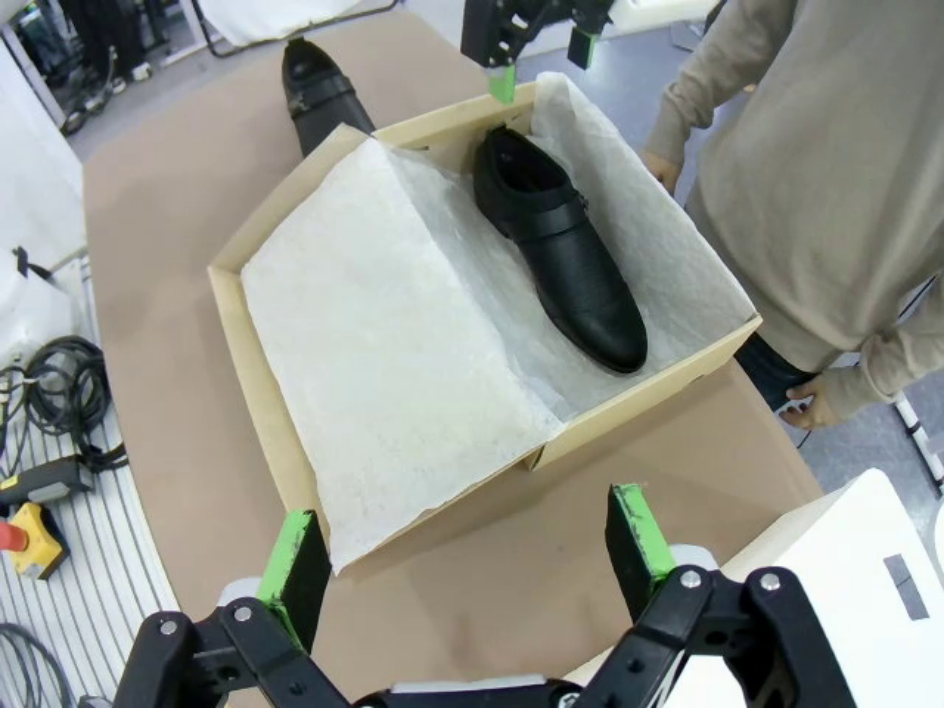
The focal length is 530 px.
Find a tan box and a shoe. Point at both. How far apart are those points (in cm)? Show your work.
Tan box: pixel (447, 133), depth ≈ 50.5 cm
Shoe: pixel (525, 195), depth ≈ 46.3 cm
Offset in the image plane ≈ 10.9 cm
Depth offset = 50.5 − 46.3 = 4.2 cm
Total distance = √(offset in the image plane² + depth offset²) = √(10.9² + 4.2²) = 11.7 cm
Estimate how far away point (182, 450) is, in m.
0.47
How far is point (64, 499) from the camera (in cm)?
57.5
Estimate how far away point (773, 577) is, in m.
0.09
